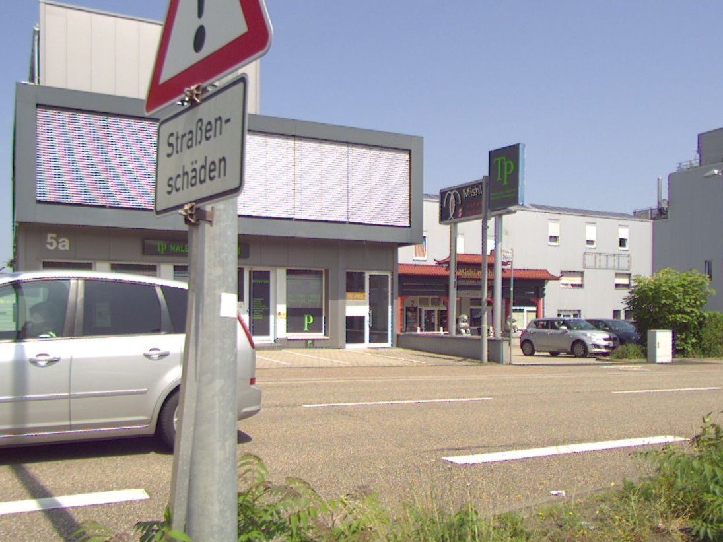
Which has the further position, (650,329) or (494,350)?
(650,329)

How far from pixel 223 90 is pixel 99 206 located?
18.2 metres

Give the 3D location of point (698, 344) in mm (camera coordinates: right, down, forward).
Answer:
(12049, 2592, 24555)

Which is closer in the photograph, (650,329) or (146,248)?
(146,248)

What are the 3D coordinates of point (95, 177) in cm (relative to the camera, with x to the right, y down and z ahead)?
(-776, -264, 1849)

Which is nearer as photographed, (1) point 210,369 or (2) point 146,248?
(1) point 210,369

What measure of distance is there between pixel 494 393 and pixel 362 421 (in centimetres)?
379

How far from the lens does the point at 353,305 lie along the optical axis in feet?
78.3

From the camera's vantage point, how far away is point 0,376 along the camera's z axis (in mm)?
4807

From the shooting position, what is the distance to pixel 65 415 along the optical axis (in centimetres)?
512

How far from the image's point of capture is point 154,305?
5.65m

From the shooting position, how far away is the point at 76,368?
512 centimetres

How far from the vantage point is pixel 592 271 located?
50839mm

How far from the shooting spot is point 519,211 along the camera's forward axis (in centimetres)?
4722

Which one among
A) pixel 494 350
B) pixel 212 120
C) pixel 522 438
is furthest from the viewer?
pixel 494 350

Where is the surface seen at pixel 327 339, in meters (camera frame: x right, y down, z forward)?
(-1.27, 2.37, 23.22)

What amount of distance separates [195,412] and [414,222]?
1861 cm

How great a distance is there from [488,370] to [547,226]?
35001 mm

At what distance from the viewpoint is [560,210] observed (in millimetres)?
49210

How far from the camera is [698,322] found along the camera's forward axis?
24.3 meters

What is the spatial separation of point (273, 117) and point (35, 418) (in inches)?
166

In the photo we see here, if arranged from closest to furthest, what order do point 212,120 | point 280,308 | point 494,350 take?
point 212,120 < point 280,308 < point 494,350

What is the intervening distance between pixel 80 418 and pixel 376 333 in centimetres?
2077
